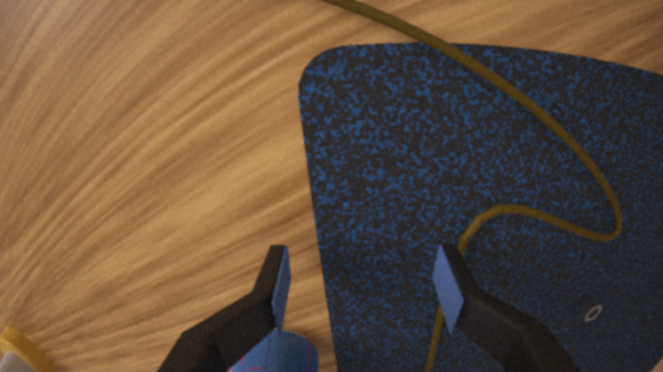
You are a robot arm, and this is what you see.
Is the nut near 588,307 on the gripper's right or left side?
Right.
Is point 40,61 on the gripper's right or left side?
Left.
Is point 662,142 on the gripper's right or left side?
Right.
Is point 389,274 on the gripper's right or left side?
Right.
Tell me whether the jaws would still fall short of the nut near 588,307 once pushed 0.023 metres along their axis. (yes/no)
No.
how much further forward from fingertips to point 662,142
1.8 centimetres.
